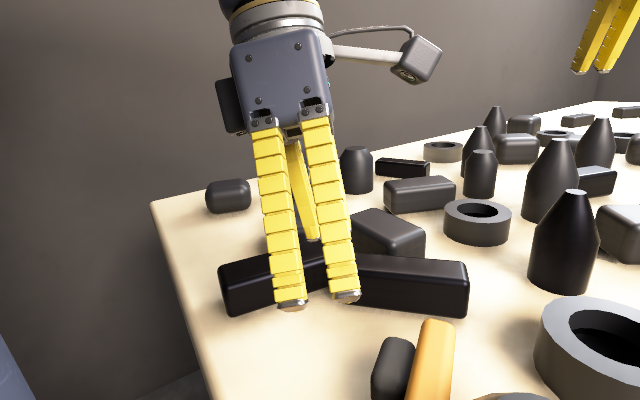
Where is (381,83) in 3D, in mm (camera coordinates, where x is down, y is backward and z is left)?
(-454, -1273, -240)

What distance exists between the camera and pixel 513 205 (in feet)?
1.93

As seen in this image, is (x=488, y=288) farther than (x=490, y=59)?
No

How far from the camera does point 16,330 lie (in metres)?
0.87

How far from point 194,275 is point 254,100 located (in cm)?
33.3

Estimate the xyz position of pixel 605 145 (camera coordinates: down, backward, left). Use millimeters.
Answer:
(-106, -637, -557)

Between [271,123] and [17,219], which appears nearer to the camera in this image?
[271,123]

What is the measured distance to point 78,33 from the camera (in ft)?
2.54

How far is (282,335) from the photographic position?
0.33m

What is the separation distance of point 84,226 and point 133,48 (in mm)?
490

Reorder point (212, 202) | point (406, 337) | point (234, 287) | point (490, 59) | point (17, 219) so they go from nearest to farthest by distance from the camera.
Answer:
1. point (406, 337)
2. point (234, 287)
3. point (212, 202)
4. point (17, 219)
5. point (490, 59)

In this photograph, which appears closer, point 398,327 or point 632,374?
point 632,374

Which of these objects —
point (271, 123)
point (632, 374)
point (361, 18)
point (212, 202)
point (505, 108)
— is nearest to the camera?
point (271, 123)

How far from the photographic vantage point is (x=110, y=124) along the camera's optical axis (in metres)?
0.85

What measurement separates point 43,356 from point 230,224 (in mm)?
805

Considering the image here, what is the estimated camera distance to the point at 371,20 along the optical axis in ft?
3.85

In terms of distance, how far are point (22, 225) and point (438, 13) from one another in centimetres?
155.9

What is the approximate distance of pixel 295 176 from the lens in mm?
277

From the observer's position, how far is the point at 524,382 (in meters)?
0.27

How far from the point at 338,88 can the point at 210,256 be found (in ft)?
2.87

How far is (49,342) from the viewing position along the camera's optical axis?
92.2 centimetres

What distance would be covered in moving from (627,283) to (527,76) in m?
1.77

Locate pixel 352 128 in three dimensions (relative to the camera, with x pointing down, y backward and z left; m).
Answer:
(-0.276, -1.261, -0.125)
